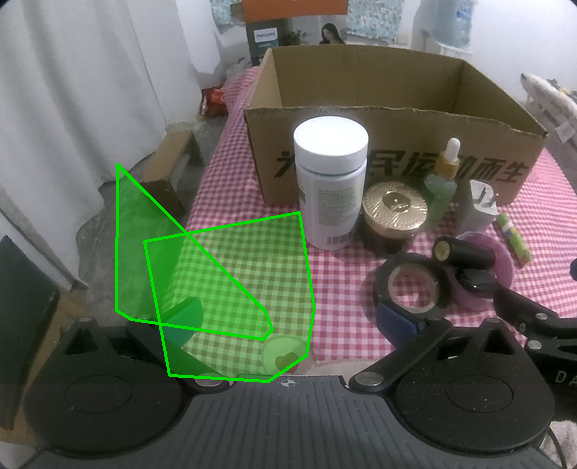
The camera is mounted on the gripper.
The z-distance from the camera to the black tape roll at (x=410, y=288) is 217 mm.
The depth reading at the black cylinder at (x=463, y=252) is 178 mm.
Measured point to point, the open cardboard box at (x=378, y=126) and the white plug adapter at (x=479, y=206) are 120 mm apart.
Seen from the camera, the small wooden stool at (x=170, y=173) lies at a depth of 820 mm.
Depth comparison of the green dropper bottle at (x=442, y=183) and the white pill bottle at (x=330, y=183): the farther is the green dropper bottle.
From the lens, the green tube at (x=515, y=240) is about 215 mm away.
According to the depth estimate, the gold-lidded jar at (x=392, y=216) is 212 mm from the camera.
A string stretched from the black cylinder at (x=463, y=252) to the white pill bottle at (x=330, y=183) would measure 116 mm.
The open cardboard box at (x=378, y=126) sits 197 mm from the camera.
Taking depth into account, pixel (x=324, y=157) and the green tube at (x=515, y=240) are 231 mm apart.
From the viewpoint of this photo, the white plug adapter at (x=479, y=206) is 205 mm away.
